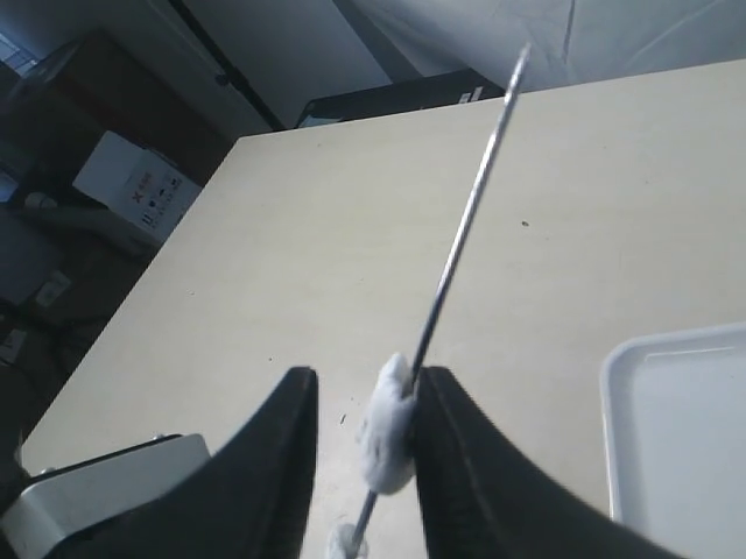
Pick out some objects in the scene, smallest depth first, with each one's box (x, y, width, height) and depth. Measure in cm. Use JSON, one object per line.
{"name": "white plastic tray", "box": [601, 324, 145, 235], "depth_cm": 36.7}
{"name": "white cardboard box", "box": [73, 132, 127, 115], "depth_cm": 169.2}

